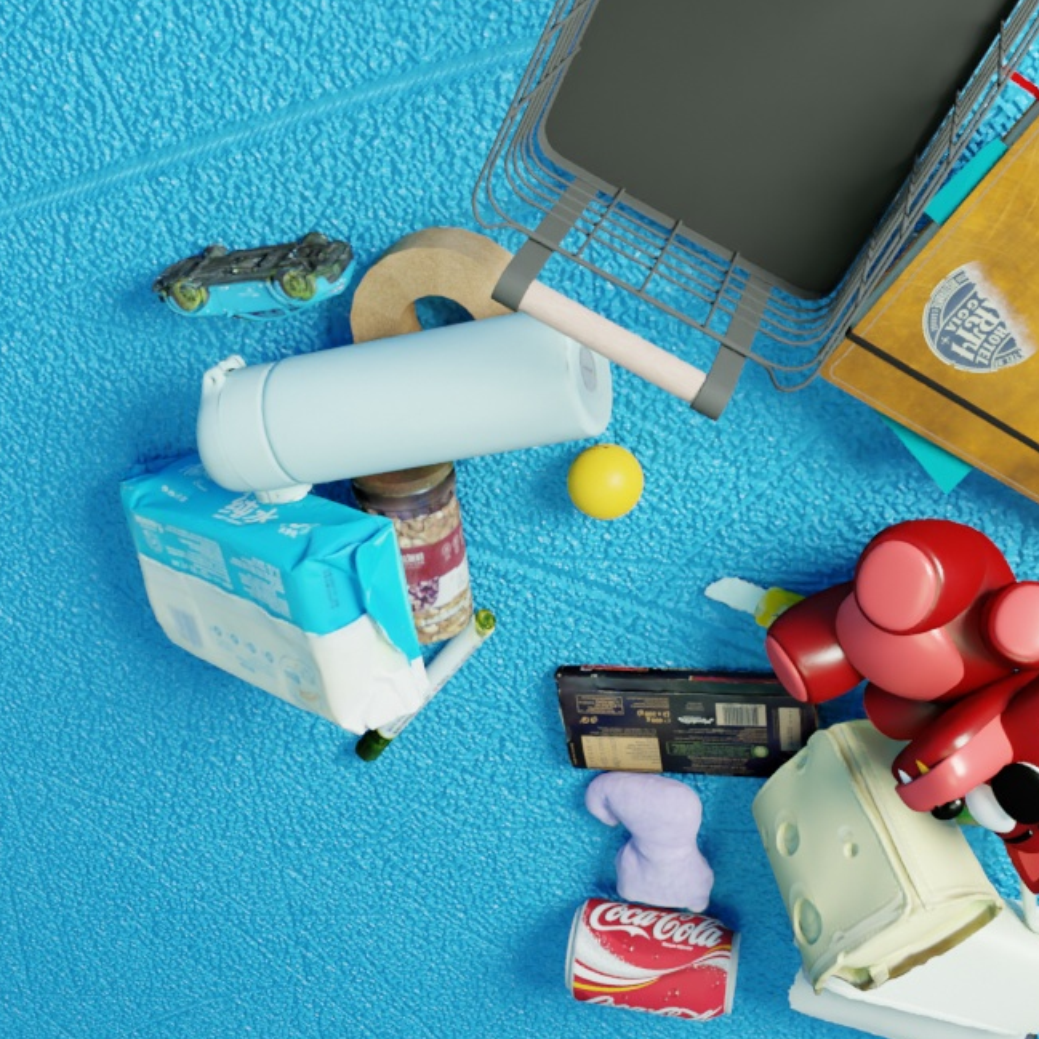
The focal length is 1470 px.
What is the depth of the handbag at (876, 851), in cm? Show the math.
Edges: (811, 737), (944, 952)
Real size across the view ≈ 13.9 cm
Apparent size = √((944 - 811)² + (952 - 737)²) = 253 px
Depth = focal length × real size / apparent size = 1470 × 13.9 / 253 = 80.8 cm
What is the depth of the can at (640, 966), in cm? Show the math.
Edges: (567, 945), (736, 973)
Real size across the view ≈ 10.9 cm
Apparent size = √((736 - 567)² + (973 - 945)²) = 171 px
Depth = focal length × real size / apparent size = 1470 × 10.9 / 171 = 93.7 cm
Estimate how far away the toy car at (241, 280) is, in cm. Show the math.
Edges: (152, 286), (352, 260)
Real size across the view ≈ 10.3 cm
Apparent size = √((352 - 152)² + (286 - 260)²) = 202 px
Depth = focal length × real size / apparent size = 1470 × 10.3 / 202 = 75.0 cm
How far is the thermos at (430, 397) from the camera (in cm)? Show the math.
Edges: (197, 438), (611, 373)
Real size across the view ≈ 20.6 cm
Apparent size = √((611 - 197)² + (438 - 373)²) = 419 px
Depth = focal length × real size / apparent size = 1470 × 20.6 / 419 = 72.3 cm
